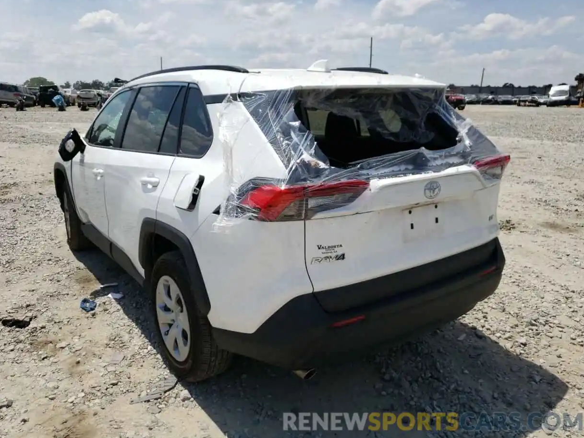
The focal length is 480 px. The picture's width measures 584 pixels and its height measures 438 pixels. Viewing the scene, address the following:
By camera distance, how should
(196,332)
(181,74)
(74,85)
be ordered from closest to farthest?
1. (196,332)
2. (181,74)
3. (74,85)

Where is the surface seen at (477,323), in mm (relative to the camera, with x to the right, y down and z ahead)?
(1436, 812, 3715)

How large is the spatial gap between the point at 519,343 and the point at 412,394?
42.4 inches

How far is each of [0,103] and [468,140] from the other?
3959 centimetres

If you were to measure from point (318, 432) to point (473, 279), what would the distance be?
122 centimetres

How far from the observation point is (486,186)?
2756mm

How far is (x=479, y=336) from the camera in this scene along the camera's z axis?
140 inches

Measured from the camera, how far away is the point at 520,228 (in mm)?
5863

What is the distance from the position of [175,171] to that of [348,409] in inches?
67.8

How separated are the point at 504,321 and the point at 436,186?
72.6 inches

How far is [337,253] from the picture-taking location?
226 centimetres

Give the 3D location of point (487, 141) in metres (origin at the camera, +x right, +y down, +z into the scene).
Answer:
(1.22, -0.48, 3.00)

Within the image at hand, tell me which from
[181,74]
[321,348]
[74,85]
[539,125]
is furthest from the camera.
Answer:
[74,85]

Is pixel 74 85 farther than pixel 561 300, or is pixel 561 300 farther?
pixel 74 85

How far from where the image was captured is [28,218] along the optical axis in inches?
259

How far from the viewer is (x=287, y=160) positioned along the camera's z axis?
222cm

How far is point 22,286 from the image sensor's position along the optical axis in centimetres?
442

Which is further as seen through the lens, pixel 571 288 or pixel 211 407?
pixel 571 288

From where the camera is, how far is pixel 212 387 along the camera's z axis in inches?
117

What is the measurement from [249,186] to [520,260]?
369cm

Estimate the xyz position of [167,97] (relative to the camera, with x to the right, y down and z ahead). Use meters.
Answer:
(-0.84, -0.82, 3.23)

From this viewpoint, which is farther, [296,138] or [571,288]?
[571,288]

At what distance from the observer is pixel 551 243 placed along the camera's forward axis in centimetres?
533
